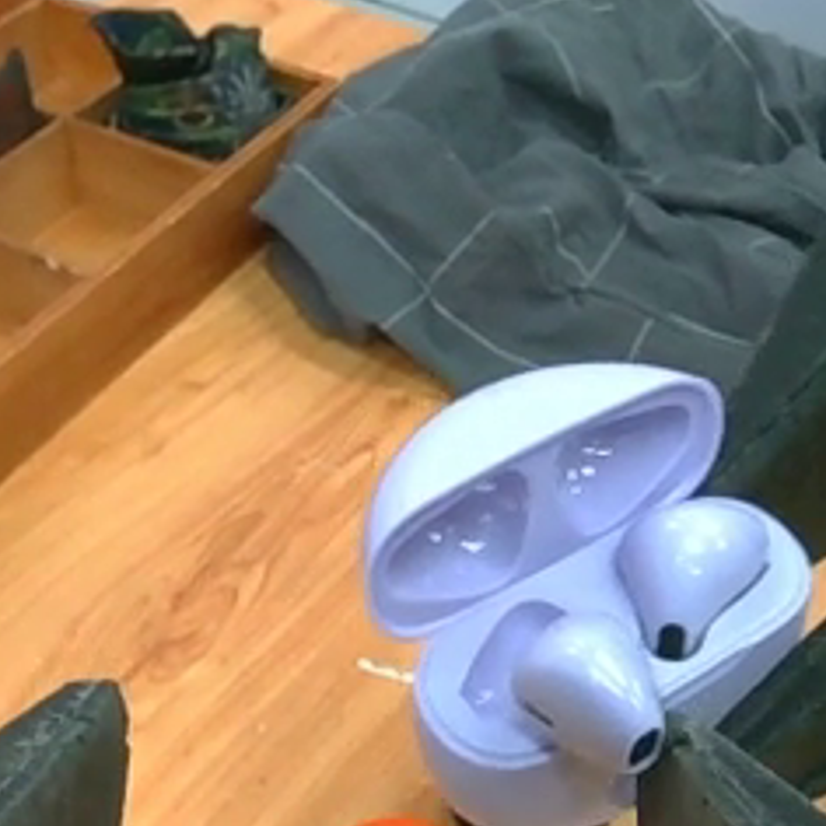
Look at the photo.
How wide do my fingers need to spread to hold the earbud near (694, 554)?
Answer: Roughly 0.7 in.
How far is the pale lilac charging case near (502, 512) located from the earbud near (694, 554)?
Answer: Roughly 0.8 in.
